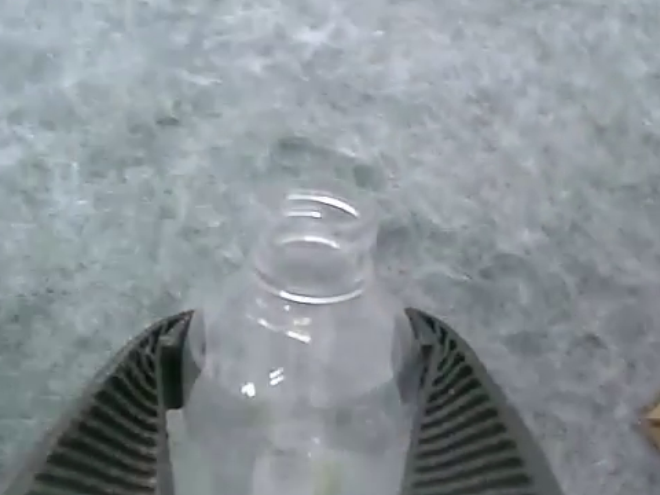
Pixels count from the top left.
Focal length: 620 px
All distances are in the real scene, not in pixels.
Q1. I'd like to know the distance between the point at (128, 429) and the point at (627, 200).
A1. 20.4cm.

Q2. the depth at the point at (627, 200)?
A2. 23.4cm.

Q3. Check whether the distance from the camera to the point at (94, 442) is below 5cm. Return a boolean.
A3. False

